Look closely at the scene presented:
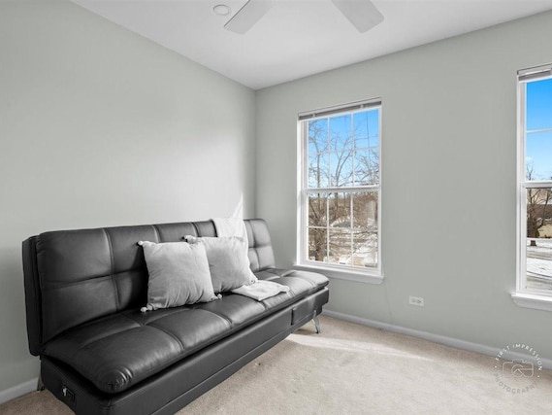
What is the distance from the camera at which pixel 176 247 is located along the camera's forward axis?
83.4 inches

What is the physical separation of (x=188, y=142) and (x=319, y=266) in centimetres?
188

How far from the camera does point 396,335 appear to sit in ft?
9.25

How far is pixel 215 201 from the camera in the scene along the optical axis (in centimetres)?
325

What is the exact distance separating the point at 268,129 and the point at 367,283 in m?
2.03

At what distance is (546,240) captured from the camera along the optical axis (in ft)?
7.91

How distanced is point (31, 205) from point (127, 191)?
65cm

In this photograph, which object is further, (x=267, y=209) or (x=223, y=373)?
(x=267, y=209)

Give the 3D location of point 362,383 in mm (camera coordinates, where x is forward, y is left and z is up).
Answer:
(2061, -560, -1146)

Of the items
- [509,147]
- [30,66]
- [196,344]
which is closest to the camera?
[196,344]

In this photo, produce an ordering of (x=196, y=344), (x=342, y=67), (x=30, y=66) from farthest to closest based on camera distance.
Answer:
(x=342, y=67)
(x=30, y=66)
(x=196, y=344)

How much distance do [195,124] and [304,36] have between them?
1260 millimetres

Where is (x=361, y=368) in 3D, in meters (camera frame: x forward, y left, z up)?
(2.24, -0.60, -1.14)

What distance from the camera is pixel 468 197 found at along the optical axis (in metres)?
2.60

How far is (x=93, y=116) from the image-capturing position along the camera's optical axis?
87.0 inches

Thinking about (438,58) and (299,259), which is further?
(299,259)

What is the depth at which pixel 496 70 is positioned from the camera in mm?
2490

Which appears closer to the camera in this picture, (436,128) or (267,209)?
(436,128)

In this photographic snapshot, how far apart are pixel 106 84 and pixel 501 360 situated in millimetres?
3616

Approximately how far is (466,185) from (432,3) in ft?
4.50

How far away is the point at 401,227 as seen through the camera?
9.52 ft

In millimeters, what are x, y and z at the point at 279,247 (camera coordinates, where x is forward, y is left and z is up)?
(3644, -41, -464)

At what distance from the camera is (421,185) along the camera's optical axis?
280 cm
